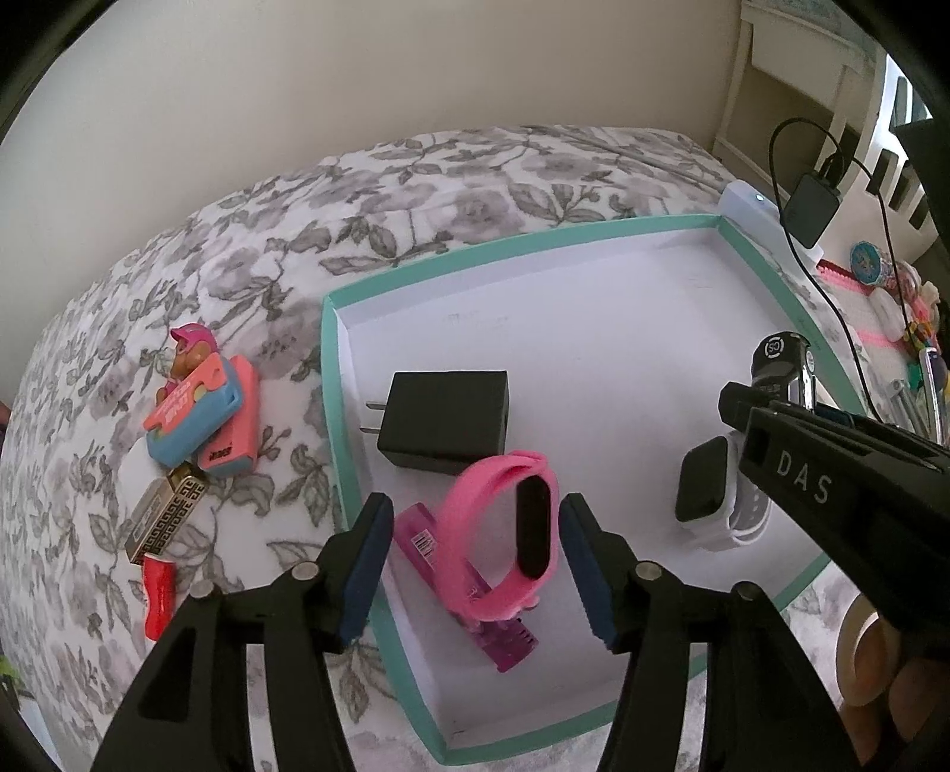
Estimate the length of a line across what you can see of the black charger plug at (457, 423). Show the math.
Real span: about 5.2 cm
Edges: (381, 423), (506, 423)
Span in the image = 506 - 381 = 125 px
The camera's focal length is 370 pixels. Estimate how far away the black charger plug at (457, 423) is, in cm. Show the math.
Depth = focal length * real span / span in the image = 370 * 5.2 / 125 = 15.4 cm
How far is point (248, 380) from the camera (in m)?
0.183
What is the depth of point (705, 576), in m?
0.133
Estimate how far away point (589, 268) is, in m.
0.216
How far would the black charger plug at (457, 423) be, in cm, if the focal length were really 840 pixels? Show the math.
Depth = focal length * real span / span in the image = 840 * 5.2 / 125 = 34.9 cm
